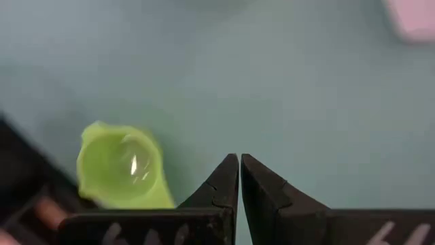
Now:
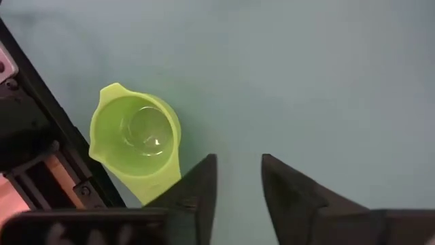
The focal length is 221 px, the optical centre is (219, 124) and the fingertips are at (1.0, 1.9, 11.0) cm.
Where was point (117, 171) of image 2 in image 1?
[111, 200]
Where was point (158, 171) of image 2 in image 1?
[148, 192]
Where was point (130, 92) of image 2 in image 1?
[110, 129]
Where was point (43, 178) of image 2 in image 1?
[36, 223]
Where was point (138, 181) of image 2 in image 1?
[132, 204]
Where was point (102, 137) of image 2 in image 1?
[91, 173]
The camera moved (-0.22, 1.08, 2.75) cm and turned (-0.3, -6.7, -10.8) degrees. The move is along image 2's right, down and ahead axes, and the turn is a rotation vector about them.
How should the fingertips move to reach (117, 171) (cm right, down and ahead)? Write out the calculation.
In image 1: (111, 200)
Lens distortion: small
Without the rotation = (111, 200) rotated by (0.3, 6.7, 10.8) degrees = (130, 177)
Disparity in x = 130 − 117 = 13 px
Pixels from centre = 130 − 219 = -89 px
Depth = (focal length × move right − pixels from centre × move ahead) ÷ disparity = (221 × (-0.22) − (-89) × 2.75) ÷ 13 = (-48.62 − (-244.75)) ÷ 13 = 196.13 ÷ 13 = 15.1 cm
Right of the camera = (x − centre x) × depth ÷ focal length = (117 − 219) × 15.1 ÷ 221 = -7.0 cm
Down from the camera = (y − centre y) × depth ÷ focal length = (171 − 124) × 15.1 ÷ 221 = 3.2 cm
Offset = (right, down, depth) − fingertips = (-7.0, 3.2, 15.1) − (1.0, 1.9, 11.0) = (-8.0, 1.3, 4.1) cm
Between the fingers? no
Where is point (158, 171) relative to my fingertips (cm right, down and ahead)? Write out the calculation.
In image 1: (148, 192)
Lens distortion: small
Without the rotation = (148, 192) rotated by (0.3, 6.7, 10.8) degrees = (165, 177)
Disparity in x = 165 − 158 = 7 px, too small to triangulate
Depth by eye ≈ 16.0 cm
Right of the camera = (x − centre x) × depth ÷ focal length = (158 − 219) × 16.0 ÷ 221 = -4.4 cm
Down from the camera = (y − centre y) × depth ÷ focal length = (171 − 124) × 16.0 ÷ 221 = 3.4 cm
Offset = (right, down, depth) − fingertips = (-4.4, 3.4, 16.0) − (1.0, 1.9, 11.0) = (-5.4, 1.5, 5.0) cm
Between the fingers? no
